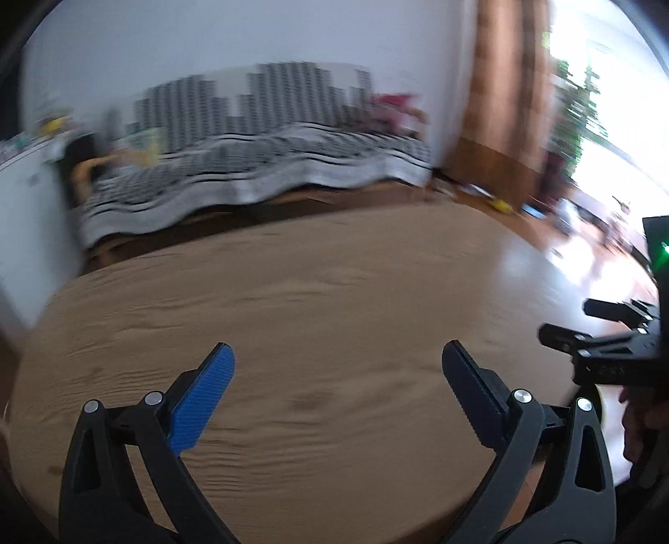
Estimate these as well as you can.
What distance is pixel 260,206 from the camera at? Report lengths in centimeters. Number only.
97.9
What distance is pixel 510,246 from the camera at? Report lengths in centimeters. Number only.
48.4
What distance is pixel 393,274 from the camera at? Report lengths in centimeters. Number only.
40.4
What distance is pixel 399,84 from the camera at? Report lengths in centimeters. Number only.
151.3
